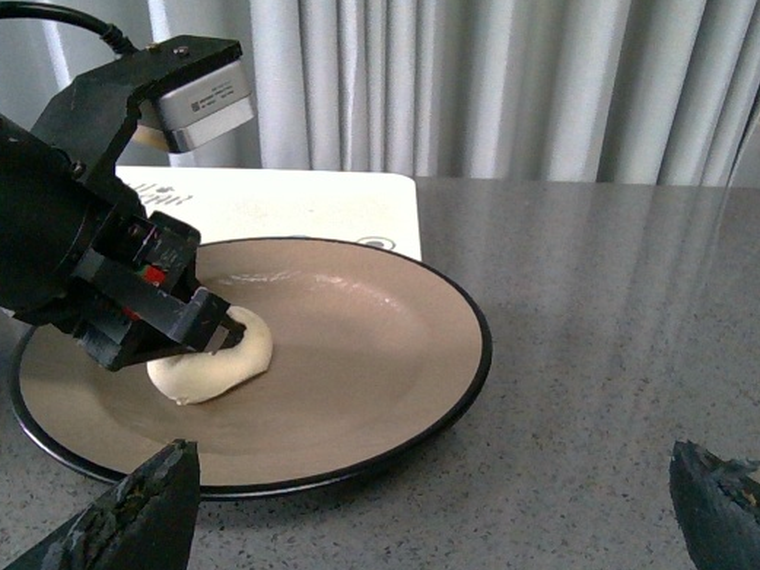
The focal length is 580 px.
> Could you estimate how far the beige plate seen at (382, 346) is from the fingertips of the gripper? Use centimeters.
Approximately 22.1 centimetres
